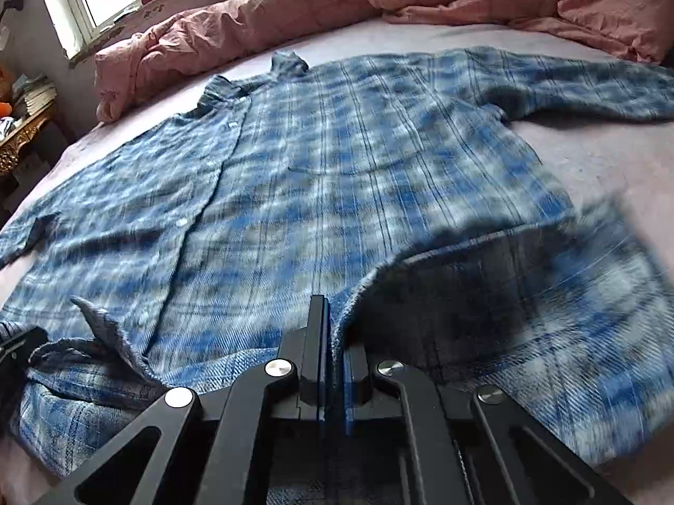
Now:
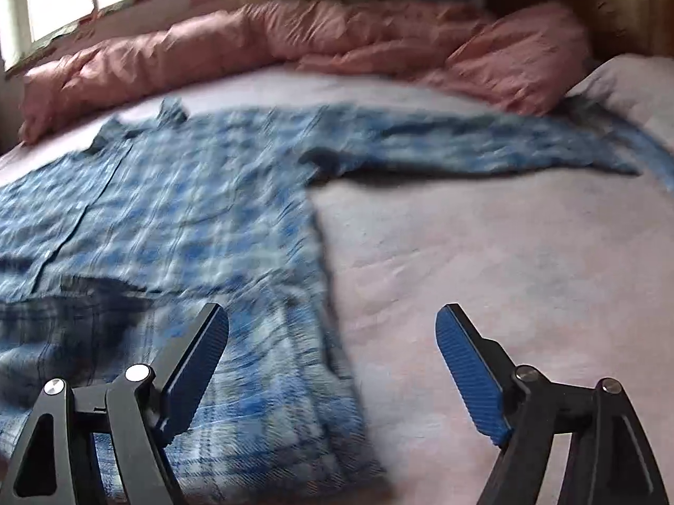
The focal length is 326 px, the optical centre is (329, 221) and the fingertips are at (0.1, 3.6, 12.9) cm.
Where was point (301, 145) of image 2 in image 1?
[477, 84]
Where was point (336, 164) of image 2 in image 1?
[518, 104]
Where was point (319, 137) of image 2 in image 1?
[487, 77]
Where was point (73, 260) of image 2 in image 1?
[231, 223]
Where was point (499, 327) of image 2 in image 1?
out of view
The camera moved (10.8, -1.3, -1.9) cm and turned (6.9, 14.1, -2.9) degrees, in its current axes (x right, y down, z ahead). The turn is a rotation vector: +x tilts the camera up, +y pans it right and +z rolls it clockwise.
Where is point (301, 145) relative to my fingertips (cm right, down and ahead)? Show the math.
In image 1: (477, 84)
Lens distortion: too large to triangulate
Depth ≈ 34.9 cm
Right of the camera ≈ -3.1 cm
Down from the camera ≈ -8.3 cm
From the fingertips = (right, down, depth) - fingertips = (-3.1, -8.3, 34.9) - (0.1, 3.6, 12.9) = (-3.2, -11.9, 22.0) cm
If I closed now, would that point be between the fingertips? no
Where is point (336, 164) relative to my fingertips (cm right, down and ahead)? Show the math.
In image 1: (518, 104)
Lens distortion: too large to triangulate
Depth ≈ 31.5 cm
Right of the camera = (x - centre x) * depth / focal length = (336 - 329) * 31.5 / 326 = 0.7 cm
Down from the camera = (y - centre y) * depth / focal length = (164 - 221) * 31.5 / 326 = -5.5 cm
From the fingertips = (right, down, depth) - fingertips = (0.7, -5.5, 31.5) - (0.1, 3.6, 12.9) = (0.6, -9.1, 18.6) cm
If I closed now, would that point be between the fingertips? no
